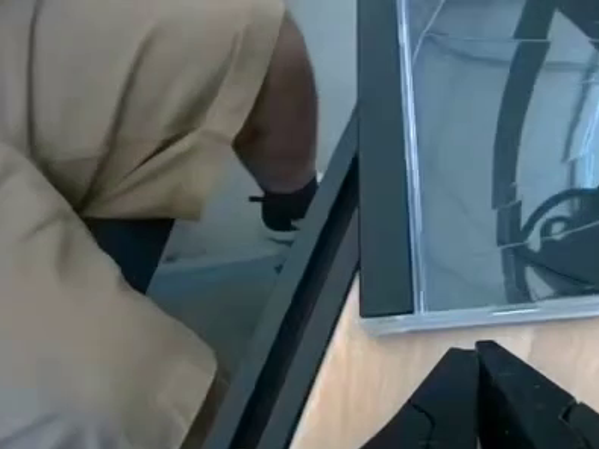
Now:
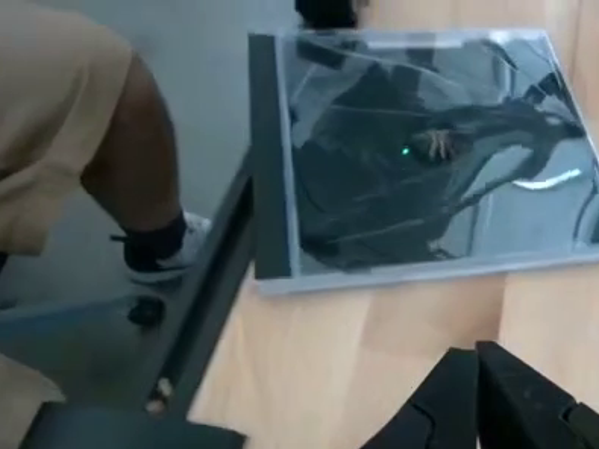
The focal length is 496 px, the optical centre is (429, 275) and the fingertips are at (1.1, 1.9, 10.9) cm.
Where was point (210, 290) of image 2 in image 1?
[306, 303]
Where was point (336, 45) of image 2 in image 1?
out of view
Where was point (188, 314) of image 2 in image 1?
[279, 334]
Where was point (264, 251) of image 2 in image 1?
[373, 271]
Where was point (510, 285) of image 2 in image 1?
out of view
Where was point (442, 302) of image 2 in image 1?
out of view
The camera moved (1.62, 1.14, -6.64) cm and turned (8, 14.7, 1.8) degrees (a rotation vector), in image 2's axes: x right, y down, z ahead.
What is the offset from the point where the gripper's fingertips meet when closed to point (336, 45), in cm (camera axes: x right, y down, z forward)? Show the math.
Same point in image 1: out of view, so can't triangulate
Estimated depth ≈ 23.5 cm
Right of the camera = (x − centre x) × depth ÷ focal length = (336 − 429) × 23.5 ÷ 496 = -4.4 cm
Down from the camera = (y − centre y) × depth ÷ focal length = (45 − 275) × 23.5 ÷ 496 = -10.9 cm
Offset = (right, down, depth) − fingertips = (-4.4, -10.9, 23.5) − (1.1, 1.9, 10.9) = (-5.5, -12.8, 12.6) cm
Would closing now pinch that exact spot? no
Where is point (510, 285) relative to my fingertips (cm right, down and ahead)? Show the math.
Same point in image 1: out of view, so can't triangulate
Estimated depth ≈ 18.7 cm
Right of the camera = (x − centre x) × depth ÷ focal length = (510 − 429) × 18.7 ÷ 496 = 3.1 cm
Down from the camera = (y − centre y) × depth ÷ focal length = (285 − 275) × 18.7 ÷ 496 = 0.4 cm
Offset = (right, down, depth) − fingertips = (3.1, 0.4, 18.7) − (1.1, 1.9, 10.9) = (2.0, -1.5, 7.8) cm
Would closing now pinch that exact spot? no
